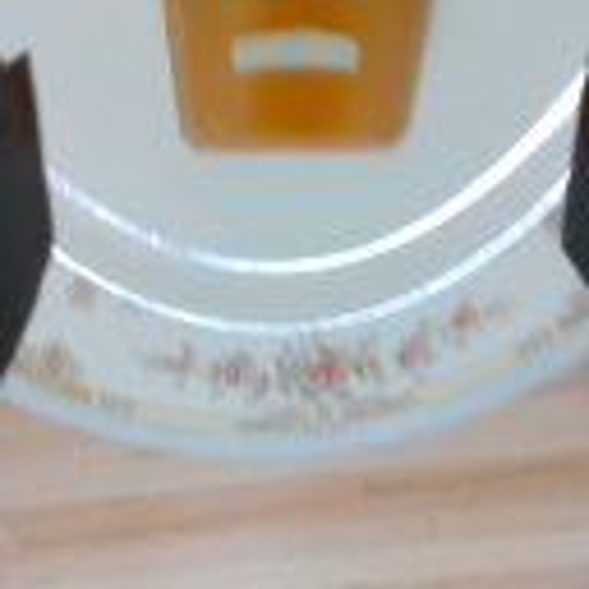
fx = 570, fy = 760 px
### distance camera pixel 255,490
0.256m.

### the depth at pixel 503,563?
0.295m.

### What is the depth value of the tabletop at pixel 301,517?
0.269m.

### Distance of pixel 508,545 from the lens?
0.287m.

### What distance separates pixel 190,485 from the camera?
0.251m.

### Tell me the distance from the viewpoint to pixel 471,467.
0.255m.

